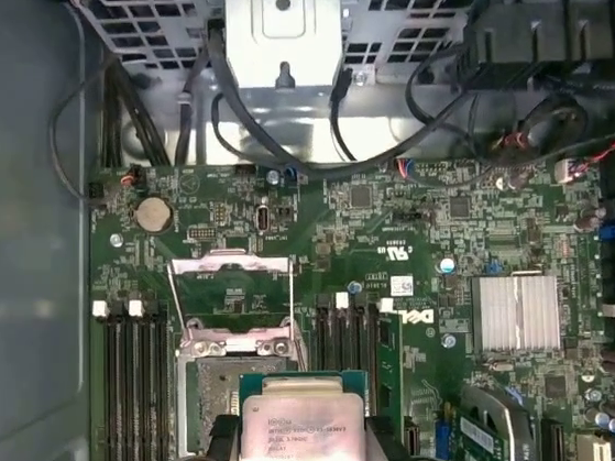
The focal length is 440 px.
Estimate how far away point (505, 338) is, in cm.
24.3
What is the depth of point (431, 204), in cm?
25.7
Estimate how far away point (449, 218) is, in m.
0.257
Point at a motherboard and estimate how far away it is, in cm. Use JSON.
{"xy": [451, 293], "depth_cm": 25.4}
